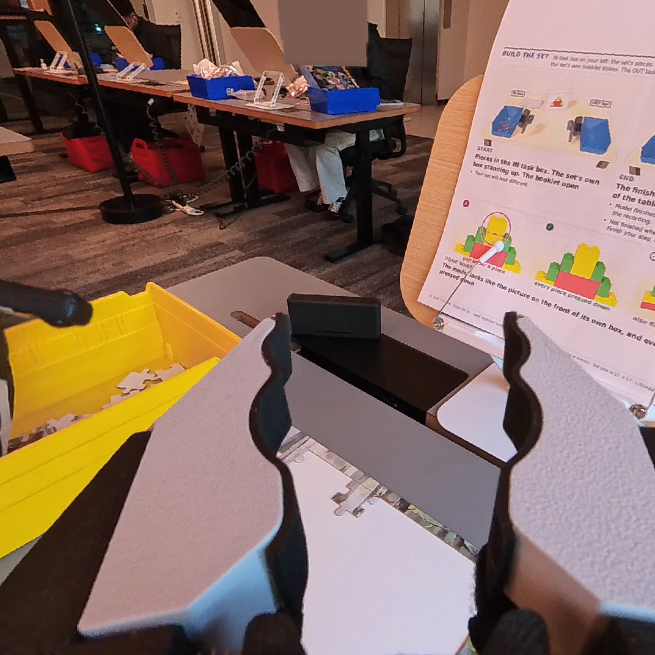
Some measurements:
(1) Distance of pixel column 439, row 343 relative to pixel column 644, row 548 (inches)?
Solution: 25.1
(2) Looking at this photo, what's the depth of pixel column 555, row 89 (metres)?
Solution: 0.384
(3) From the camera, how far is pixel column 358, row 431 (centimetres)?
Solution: 54.2
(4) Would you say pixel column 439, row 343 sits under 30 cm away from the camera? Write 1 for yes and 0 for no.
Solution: 0
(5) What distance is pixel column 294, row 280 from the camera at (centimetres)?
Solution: 89.3
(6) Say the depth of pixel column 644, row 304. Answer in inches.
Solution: 13.4
